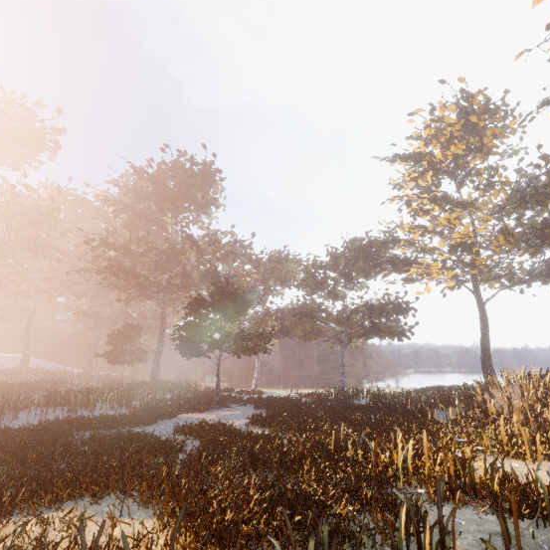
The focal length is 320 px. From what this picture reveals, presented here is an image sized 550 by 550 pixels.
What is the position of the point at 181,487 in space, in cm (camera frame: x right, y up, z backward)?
(-208, -474, -699)

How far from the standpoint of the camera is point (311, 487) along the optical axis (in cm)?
792

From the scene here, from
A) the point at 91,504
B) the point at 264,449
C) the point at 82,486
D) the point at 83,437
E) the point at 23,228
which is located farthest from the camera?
the point at 23,228

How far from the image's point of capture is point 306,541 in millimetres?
5262

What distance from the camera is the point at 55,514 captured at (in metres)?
6.45

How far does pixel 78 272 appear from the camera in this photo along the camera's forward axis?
35.9m

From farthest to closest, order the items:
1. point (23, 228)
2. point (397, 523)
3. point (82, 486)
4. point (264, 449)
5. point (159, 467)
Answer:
point (23, 228) → point (264, 449) → point (159, 467) → point (82, 486) → point (397, 523)

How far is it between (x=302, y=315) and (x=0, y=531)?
3045 centimetres

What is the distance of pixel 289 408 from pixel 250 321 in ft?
75.0

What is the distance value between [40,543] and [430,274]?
118 feet

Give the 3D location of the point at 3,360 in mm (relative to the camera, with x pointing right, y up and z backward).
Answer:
(-57117, -18119, -66557)

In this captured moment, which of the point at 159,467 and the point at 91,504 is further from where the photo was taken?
the point at 159,467

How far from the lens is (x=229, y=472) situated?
26.4 feet

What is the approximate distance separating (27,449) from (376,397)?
19582 millimetres

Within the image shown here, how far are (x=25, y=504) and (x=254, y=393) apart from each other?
83.9ft

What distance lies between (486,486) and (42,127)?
184ft

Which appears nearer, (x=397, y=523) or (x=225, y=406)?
(x=397, y=523)

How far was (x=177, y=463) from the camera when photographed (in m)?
9.06

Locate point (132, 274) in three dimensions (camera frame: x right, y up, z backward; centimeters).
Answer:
(-1340, 3, -2997)

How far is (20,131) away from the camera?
132 feet

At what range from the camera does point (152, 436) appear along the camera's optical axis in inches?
496

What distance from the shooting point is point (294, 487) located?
7.73m

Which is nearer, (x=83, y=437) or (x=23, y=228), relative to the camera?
(x=83, y=437)
